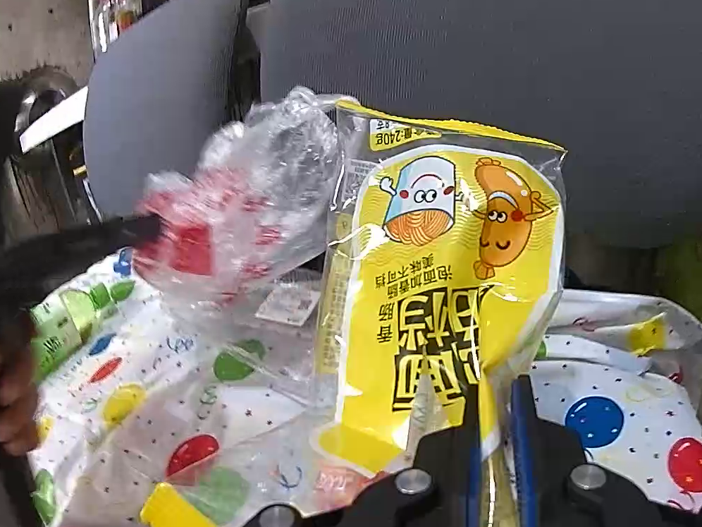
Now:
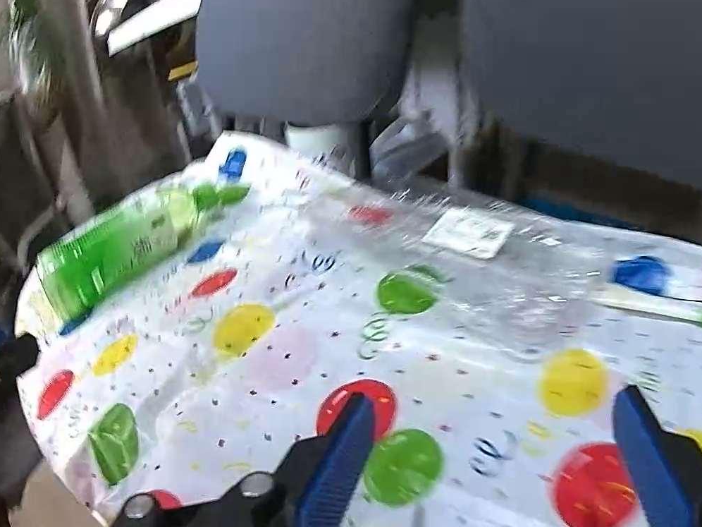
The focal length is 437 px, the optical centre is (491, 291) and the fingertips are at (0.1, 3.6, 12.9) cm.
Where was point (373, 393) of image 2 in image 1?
[204, 444]
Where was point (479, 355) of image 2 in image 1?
[283, 408]
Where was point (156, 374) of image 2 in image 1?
[65, 444]
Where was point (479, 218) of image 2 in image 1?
[300, 290]
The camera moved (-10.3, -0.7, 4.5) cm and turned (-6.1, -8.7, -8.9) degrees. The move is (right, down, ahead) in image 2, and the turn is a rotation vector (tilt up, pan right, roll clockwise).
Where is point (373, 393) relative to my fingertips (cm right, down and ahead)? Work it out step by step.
Match in image 1: (204, 444)
Lens distortion: too large to triangulate
Depth by eye ≈ 22.2 cm
Right of the camera ≈ -6.3 cm
Down from the camera ≈ 5.4 cm
From the fingertips = (right, down, depth) - fingertips = (-6.3, 5.4, 22.2) - (0.1, 3.6, 12.9) = (-6.4, 1.8, 9.3) cm
Is that point where the fingertips would close? no
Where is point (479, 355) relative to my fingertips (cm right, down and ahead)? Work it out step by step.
Match in image 1: (283, 408)
Lens distortion: too large to triangulate
Depth by eye ≈ 25.1 cm
Right of the camera = (x - centre x) · depth / focal length = (479 - 491) · 25.1 / 437 = -0.7 cm
Down from the camera = (y - centre y) · depth / focal length = (355 - 291) · 25.1 / 437 = 3.7 cm
From the fingertips = (right, down, depth) - fingertips = (-0.7, 3.7, 25.1) - (0.1, 3.6, 12.9) = (-0.8, 0.1, 12.2) cm
Is that point where the fingertips would close? no
